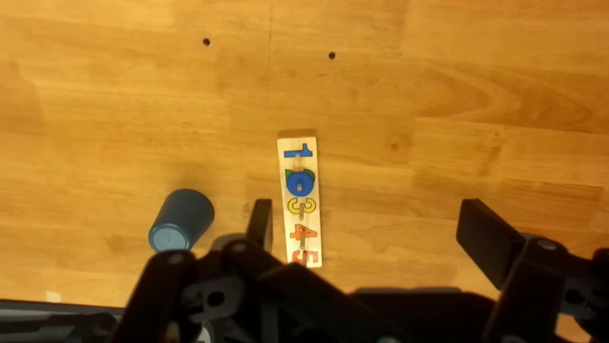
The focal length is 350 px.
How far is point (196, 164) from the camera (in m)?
0.509
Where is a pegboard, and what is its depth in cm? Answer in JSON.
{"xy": [309, 219], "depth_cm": 53.1}
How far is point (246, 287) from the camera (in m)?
0.104
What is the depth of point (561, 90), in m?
0.460
